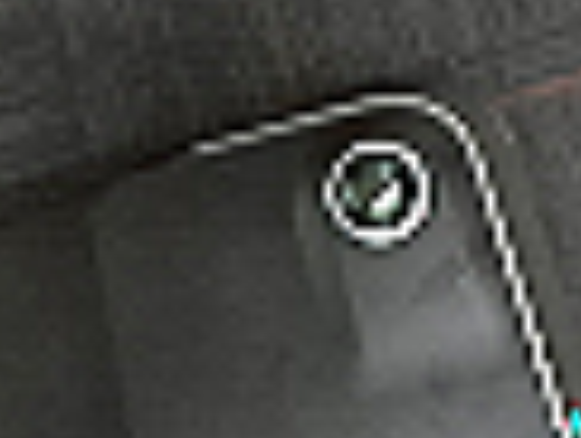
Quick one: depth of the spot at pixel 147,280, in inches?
18.9 in.
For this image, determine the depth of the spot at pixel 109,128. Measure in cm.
Somewhere near 79.1 cm.
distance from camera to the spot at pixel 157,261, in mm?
Estimated at 480 mm.
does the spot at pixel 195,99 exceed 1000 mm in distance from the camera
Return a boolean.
false
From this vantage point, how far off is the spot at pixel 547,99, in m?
The spot at pixel 547,99 sits about 0.688 m away.
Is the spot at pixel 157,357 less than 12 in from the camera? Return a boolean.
false
